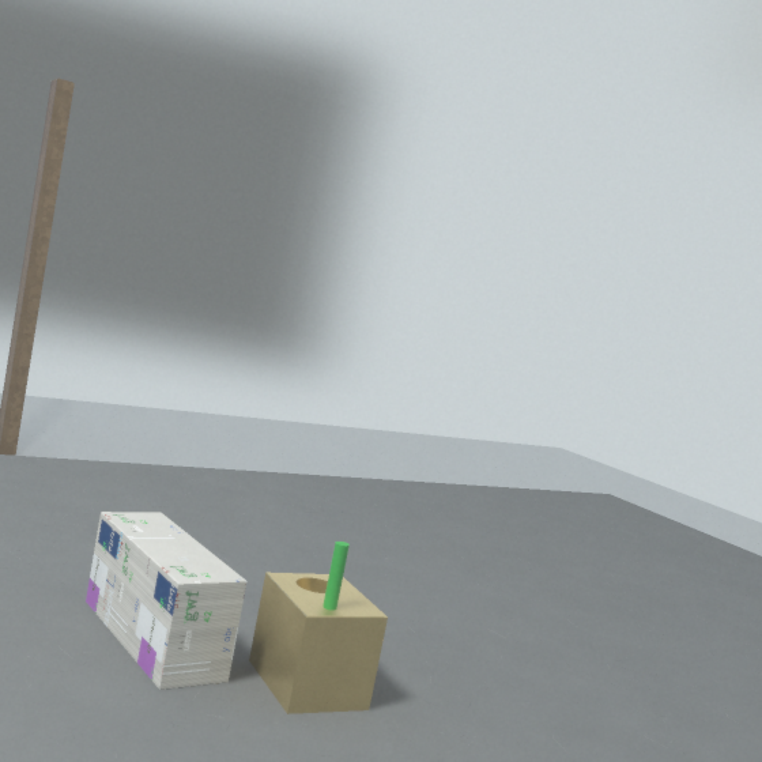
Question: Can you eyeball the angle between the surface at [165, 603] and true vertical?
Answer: 0°.

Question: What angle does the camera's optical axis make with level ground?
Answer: 6°.

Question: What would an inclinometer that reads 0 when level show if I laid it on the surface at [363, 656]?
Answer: 90°.

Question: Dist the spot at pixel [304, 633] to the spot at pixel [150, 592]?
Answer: 10.7 centimetres.

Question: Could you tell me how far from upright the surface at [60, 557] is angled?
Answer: 90°.

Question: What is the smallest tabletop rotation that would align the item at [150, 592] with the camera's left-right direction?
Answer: 54°.

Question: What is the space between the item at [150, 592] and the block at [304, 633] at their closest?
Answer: 2.6 centimetres.

